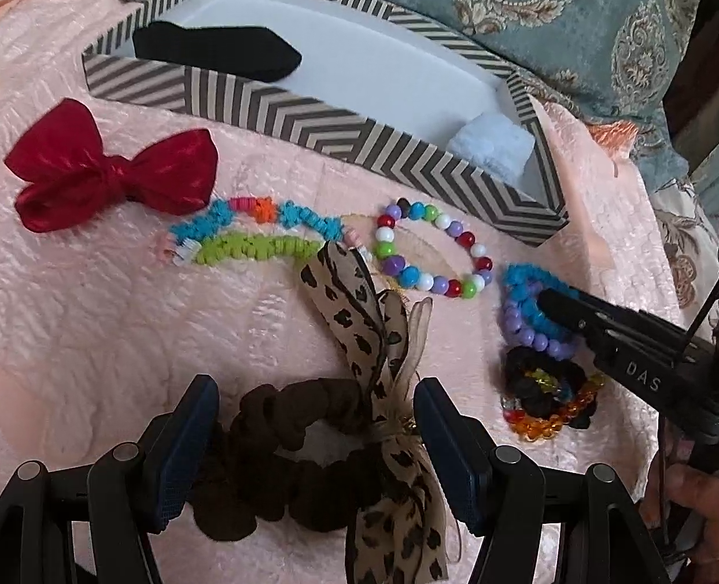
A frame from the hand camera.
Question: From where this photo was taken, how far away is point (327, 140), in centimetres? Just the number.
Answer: 18.8

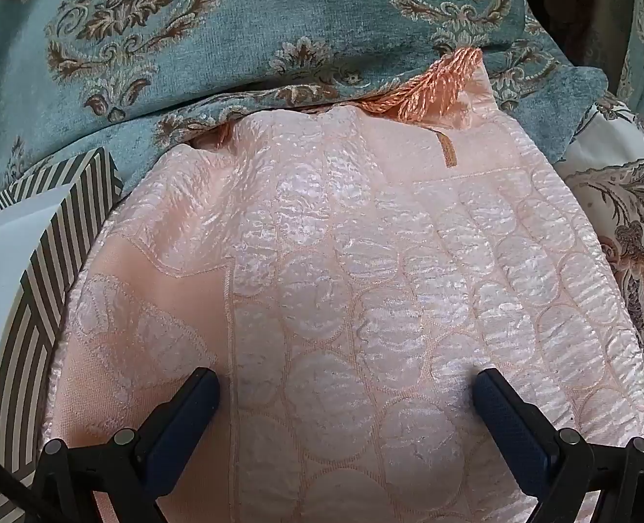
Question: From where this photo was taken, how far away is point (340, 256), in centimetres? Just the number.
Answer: 13.7

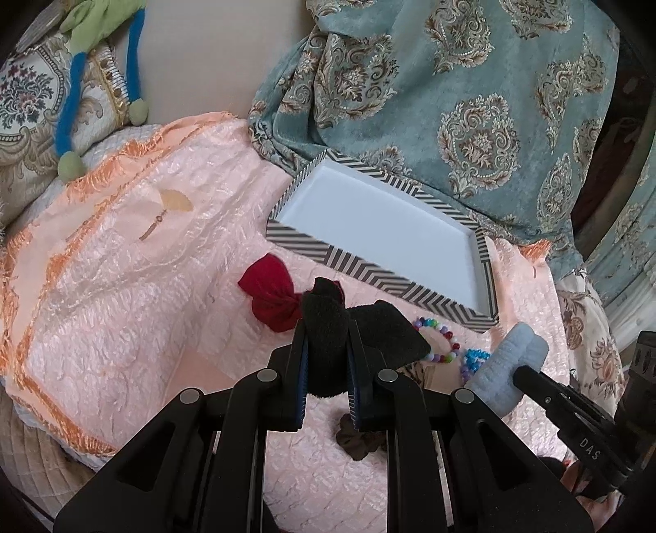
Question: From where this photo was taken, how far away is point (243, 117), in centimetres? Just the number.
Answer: 50.1

